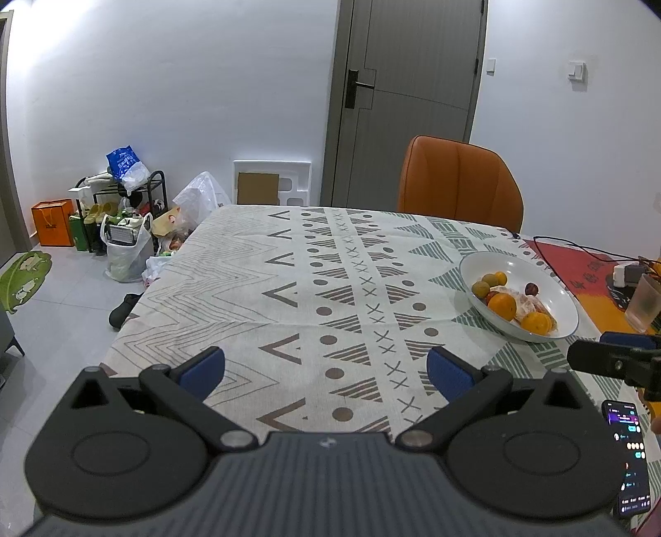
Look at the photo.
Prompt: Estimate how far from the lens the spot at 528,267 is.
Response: Around 44.3 cm.

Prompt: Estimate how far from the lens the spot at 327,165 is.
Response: Around 172.3 cm.

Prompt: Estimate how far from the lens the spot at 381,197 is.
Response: Around 184.7 cm.

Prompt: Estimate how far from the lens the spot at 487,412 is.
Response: Around 7.0 cm.

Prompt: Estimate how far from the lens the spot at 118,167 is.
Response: Around 139.7 cm.

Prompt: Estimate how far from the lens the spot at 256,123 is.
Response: Around 156.0 cm.

